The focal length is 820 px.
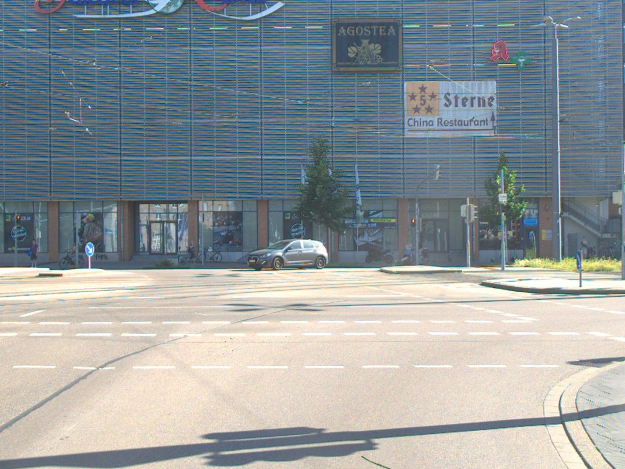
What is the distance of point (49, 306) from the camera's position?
17998mm

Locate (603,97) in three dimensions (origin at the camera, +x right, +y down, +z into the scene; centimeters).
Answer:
(2227, -999, 6316)

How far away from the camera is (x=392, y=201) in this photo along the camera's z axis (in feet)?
207

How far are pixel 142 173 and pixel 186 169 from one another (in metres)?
3.33

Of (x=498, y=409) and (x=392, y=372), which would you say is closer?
(x=498, y=409)

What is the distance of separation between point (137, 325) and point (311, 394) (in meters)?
6.62

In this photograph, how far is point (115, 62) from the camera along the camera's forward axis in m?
62.6

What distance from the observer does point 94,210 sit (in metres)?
63.3

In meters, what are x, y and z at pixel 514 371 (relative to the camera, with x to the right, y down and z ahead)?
(2.42, 1.56, 9.87)

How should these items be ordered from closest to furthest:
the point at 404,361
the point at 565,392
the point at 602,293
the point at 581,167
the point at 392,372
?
the point at 565,392 < the point at 392,372 < the point at 404,361 < the point at 602,293 < the point at 581,167

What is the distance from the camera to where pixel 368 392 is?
8512mm

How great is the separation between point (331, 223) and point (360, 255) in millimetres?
9142

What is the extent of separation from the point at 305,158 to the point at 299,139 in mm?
1389

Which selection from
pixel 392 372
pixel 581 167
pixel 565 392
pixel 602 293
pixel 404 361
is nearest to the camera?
pixel 565 392

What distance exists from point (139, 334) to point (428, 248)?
4697cm

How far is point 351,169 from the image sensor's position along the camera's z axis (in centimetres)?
6260

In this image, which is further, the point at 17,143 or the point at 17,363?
the point at 17,143

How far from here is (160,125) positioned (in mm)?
62630

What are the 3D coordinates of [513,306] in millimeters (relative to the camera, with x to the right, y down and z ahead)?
(4397, 1499, 18005)

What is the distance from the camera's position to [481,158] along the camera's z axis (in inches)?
2455

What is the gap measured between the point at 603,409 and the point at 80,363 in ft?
19.6

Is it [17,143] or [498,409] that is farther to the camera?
[17,143]

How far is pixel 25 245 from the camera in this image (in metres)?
63.2
